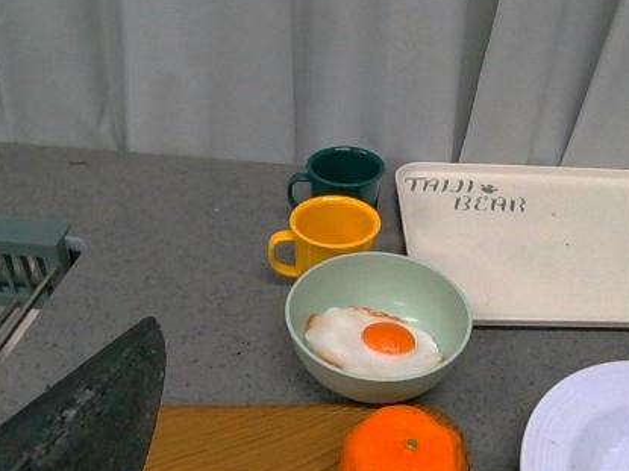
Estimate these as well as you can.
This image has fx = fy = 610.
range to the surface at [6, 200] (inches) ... 26.4
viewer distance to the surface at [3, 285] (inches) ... 25.3
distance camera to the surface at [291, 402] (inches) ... 17.2
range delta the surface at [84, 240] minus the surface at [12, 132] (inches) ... -6.1
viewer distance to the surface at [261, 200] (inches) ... 26.3
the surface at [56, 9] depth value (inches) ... 26.2
